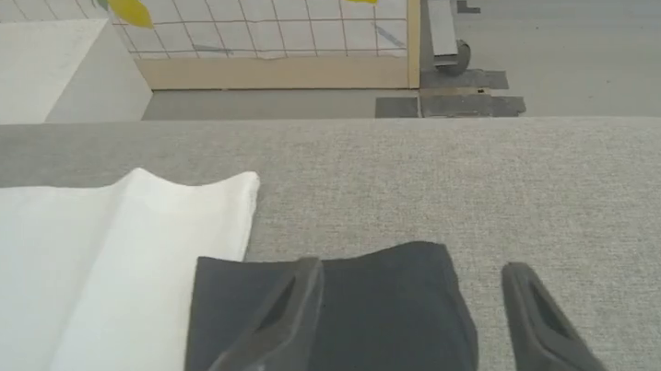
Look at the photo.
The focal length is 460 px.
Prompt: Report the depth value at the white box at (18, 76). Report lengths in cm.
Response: In this image, the depth of the white box at (18, 76) is roughly 67.8 centimetres.

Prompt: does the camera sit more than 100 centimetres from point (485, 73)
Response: no

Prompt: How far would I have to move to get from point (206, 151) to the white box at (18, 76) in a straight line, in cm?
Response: The distance separating point (206, 151) and the white box at (18, 76) is roughly 57.5 centimetres.

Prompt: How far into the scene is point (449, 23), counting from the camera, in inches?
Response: The distance from the camera to point (449, 23) is 29.7 inches.

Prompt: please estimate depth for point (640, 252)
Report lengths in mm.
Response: Point (640, 252) sits 168 millimetres from the camera.

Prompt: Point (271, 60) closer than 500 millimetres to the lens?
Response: no

